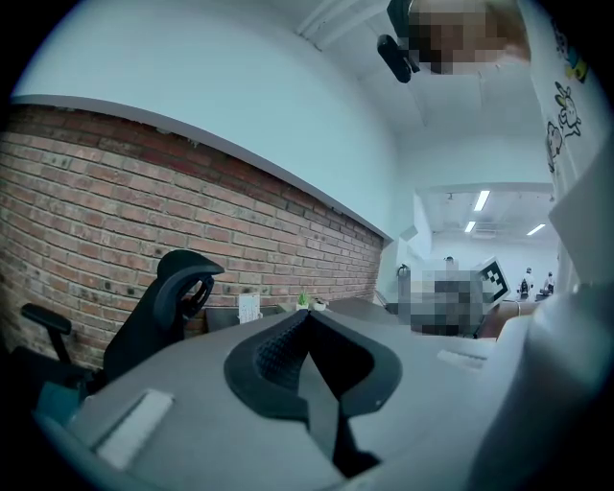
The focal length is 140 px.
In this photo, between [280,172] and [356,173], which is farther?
[356,173]

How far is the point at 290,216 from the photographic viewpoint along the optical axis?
78.0 cm

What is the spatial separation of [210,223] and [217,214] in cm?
4.9

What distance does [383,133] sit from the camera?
1343mm

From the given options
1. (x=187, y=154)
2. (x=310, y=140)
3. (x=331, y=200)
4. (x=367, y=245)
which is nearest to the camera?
(x=187, y=154)

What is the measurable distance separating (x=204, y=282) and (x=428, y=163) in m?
2.49

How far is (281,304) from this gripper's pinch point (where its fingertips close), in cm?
62.9

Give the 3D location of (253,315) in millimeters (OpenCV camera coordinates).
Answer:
(-203, 270, 485)

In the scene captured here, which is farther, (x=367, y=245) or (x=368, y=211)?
(x=367, y=245)

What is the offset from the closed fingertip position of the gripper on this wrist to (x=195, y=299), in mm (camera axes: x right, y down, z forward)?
(-315, 100, 210)

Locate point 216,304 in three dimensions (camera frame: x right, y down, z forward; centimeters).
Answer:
(-40.7, 27.1, 55.0)

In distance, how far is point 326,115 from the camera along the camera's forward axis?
73.0 centimetres

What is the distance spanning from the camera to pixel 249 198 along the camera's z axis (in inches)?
24.71

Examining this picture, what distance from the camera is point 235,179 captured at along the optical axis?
1.887 ft

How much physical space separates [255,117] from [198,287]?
74.1 centimetres

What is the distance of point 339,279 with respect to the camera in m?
1.10

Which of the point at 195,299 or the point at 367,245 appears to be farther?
the point at 367,245

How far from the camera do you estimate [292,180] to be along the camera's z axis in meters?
0.68

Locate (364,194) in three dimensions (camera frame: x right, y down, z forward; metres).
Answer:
(0.421, -0.374, 1.034)

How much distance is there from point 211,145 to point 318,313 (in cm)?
67.8

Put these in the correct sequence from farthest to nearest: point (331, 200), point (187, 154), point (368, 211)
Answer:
point (368, 211) > point (331, 200) > point (187, 154)

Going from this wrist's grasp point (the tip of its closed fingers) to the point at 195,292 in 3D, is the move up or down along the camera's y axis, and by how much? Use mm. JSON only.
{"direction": "down", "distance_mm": 152}

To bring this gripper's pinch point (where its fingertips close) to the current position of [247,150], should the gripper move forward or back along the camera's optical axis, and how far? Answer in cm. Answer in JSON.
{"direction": "forward", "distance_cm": 36.1}

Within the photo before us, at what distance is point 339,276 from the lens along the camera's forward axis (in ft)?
3.62

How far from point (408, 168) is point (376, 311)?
1886 mm

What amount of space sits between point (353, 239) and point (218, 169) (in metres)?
1.07

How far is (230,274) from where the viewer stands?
23.29 inches
